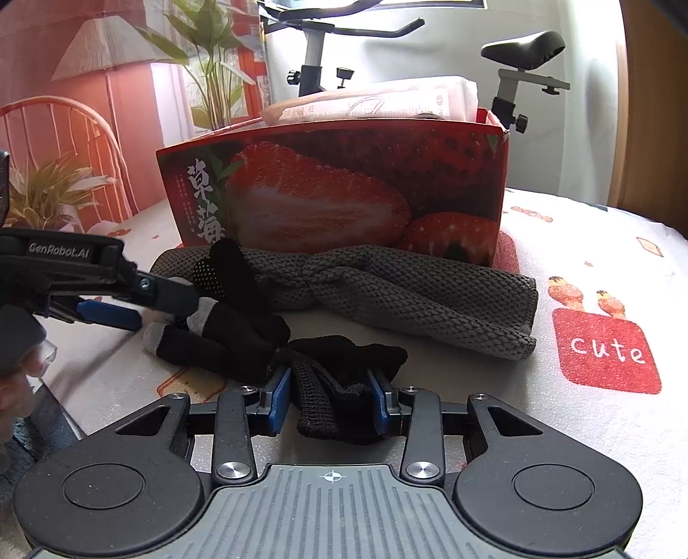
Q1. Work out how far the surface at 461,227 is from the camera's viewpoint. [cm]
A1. Close to 18.7 centimeters.

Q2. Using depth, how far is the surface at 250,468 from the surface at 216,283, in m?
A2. About 0.168 meters.

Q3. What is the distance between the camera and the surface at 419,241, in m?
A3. Roughly 0.205 meters.

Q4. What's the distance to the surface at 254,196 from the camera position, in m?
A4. 0.239 meters from the camera.

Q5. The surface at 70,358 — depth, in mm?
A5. Roughly 217 millimeters from the viewpoint.

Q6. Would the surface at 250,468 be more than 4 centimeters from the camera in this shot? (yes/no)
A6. yes

